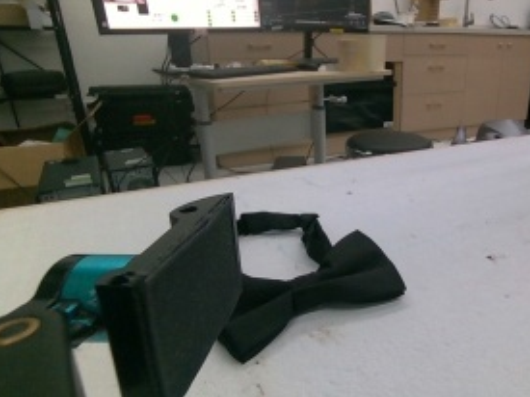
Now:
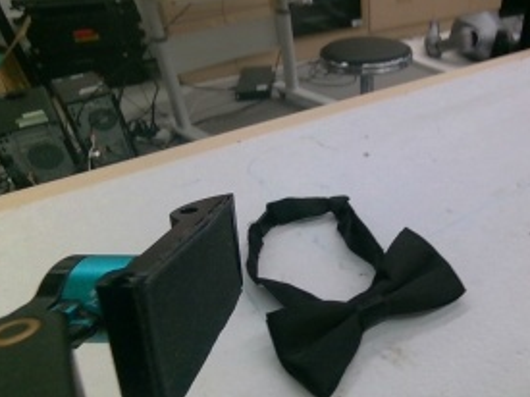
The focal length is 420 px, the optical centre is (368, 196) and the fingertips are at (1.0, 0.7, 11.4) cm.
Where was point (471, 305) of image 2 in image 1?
[410, 304]
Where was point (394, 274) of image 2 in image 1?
[336, 265]
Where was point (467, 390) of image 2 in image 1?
[384, 368]
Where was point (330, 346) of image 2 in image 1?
[257, 318]
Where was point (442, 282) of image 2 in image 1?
[383, 278]
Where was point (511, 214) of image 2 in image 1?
[472, 242]
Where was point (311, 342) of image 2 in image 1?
[240, 313]
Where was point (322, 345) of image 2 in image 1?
[249, 316]
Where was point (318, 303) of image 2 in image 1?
[256, 282]
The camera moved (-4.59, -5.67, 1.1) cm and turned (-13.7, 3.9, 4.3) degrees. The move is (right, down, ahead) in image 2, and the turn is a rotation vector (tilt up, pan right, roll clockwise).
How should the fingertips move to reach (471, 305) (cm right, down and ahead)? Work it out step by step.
Same point in image 1: (410, 304)
Lens distortion: small
Without the rotation = (410, 304) rotated by (13.7, -3.9, -4.3) degrees = (384, 199)
Parallax in y = 199 - 305 = -106 px
Pixels from centre = 199 - 196 = 3 px
Depth = (focal length · move down - pixels from centre · move ahead) / parallax = (420 · (-5.67) - 3 · 1.1) / (-106) = (-2381.4 - 3.3) / (-106) = -2384.7 / (-106) = 22.5 cm
Right of the camera = (x - centre x) · depth / focal length = (471 - 368) · 22.5 / 420 = 5.5 cm
Down from the camera = (y - centre y) · depth / focal length = (305 - 196) · 22.5 / 420 = 5.8 cm
Offset = (right, down, depth) - fingertips = (5.5, 5.8, 22.5) - (1.0, 0.7, 11.4) = (4.5, 5.1, 11.1) cm
Between the fingers? no
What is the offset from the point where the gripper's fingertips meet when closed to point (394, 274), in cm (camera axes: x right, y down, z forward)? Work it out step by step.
Same point in image 1: (336, 265)
Lens distortion: small
Without the rotation = (336, 265) rotated by (13.7, -3.9, -4.3) degrees = (309, 167)
Parallax in y = 167 - 274 = -107 px
Pixels from centre = 167 - 196 = -29 px
Depth = (focal length · move down - pixels from centre · move ahead) / parallax = (420 · (-5.67) - (-29) · 1.1) / (-107) = (-2381.4 - (-31.9)) / (-107) = -2349.5 / (-107) = 22.0 cm
Right of the camera = (x - centre x) · depth / focal length = (394 - 368) · 22.0 / 420 = 1.4 cm
Down from the camera = (y - centre y) · depth / focal length = (274 - 196) · 22.0 / 420 = 4.1 cm
Offset = (right, down, depth) - fingertips = (1.4, 4.1, 22.0) - (1.0, 0.7, 11.4) = (0.4, 3.4, 10.6) cm
Between the fingers? no
